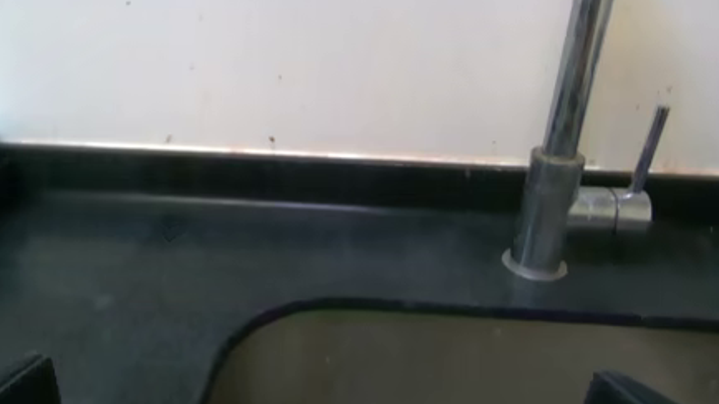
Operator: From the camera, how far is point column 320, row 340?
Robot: 0.347m
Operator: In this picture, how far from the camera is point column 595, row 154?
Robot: 0.491m
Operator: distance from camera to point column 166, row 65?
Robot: 0.469m
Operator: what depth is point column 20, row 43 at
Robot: 0.462m
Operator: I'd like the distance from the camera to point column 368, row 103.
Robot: 0.480m
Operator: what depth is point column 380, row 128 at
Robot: 0.490m
